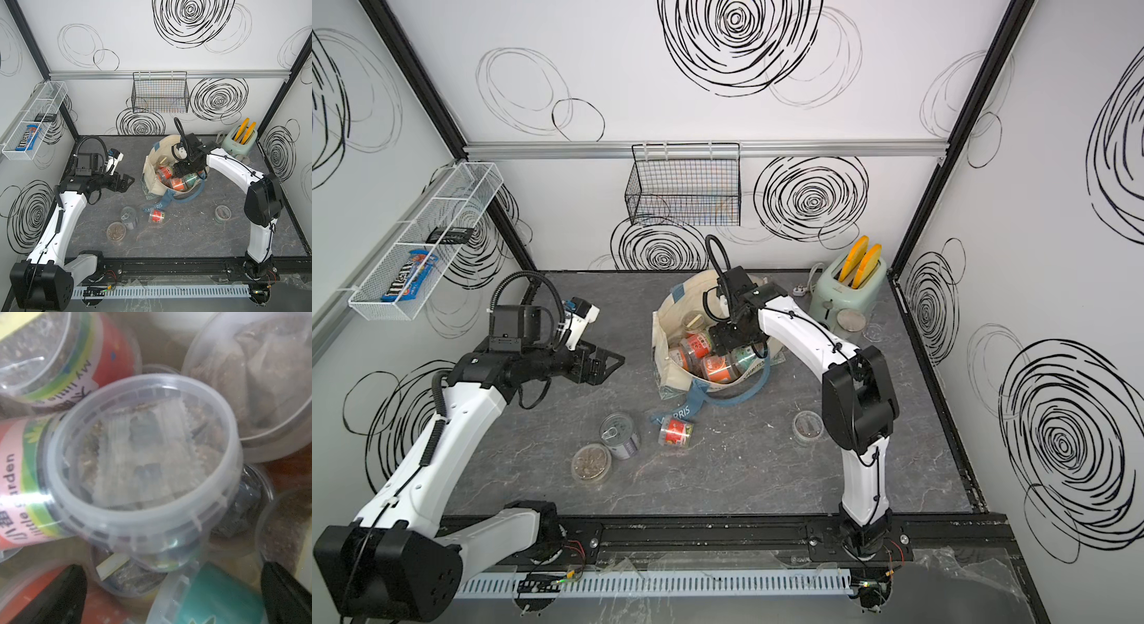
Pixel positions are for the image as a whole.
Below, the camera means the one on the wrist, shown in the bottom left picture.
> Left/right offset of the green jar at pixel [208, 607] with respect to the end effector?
Right 1.5 cm
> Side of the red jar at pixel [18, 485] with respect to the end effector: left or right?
Left
